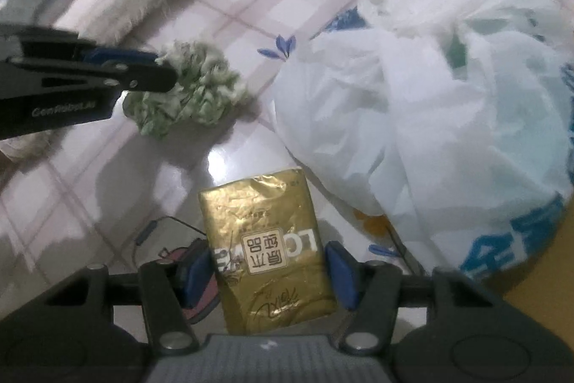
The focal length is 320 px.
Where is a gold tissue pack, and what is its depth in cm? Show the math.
Position in the image: (260, 222)
Endpoints: (250, 178), (284, 326)
Size in pixels = √((284 − 250)² + (326 − 178)²) = 152 px
True size ≈ 6.3 cm
Distance from the camera = focal length × true size / size in pixels = 320 × 6.3 / 152 = 13.3 cm
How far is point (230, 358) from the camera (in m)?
0.052
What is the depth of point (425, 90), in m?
0.118
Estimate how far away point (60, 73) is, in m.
0.125
